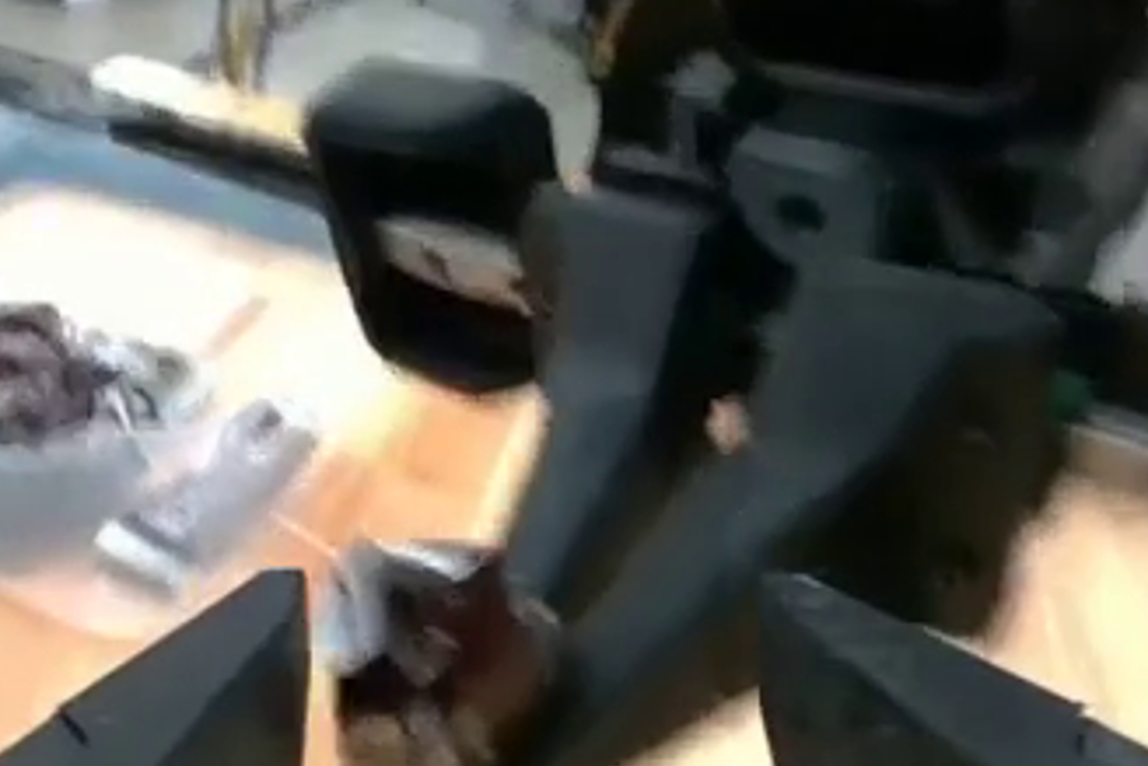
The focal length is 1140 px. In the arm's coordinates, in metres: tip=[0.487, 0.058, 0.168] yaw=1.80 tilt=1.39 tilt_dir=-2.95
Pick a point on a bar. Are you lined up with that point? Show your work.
Bar: at (432, 634)
Going straight down, the gripper lands at: (517, 689)
Gap right in the picture: about -0.011 m
Gap up in the picture: about -0.002 m
Picture right, in the arm's axes = (cos(yaw), sin(yaw)) = (cos(1.80), sin(1.80)) = (-0.227, 0.974)
Picture up, in the arm's axes = (-sin(yaw), cos(yaw)) = (-0.974, -0.227)
Move = gap right * picture right + gap up * picture up = -0.011 * (-0.227, 0.974) + (-0.002) * (-0.974, -0.227) = (0.004, -0.010) m
New position = tip + move = (0.487, 0.058) + (0.004, -0.010) = (0.491, 0.048) m
Length of the move = sqrt(0.004^2 + (-0.010)^2) = 0.011 m
Lined up (within 0.02 m)? 0.011 < 0.02, so yes
